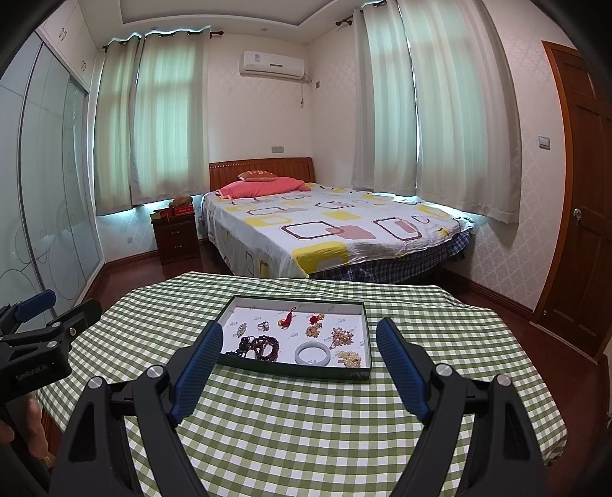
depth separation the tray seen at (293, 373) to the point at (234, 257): 1015 mm
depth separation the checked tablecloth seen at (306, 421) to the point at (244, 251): 870 mm
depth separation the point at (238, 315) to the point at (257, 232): 431 mm
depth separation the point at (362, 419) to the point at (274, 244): 561 mm
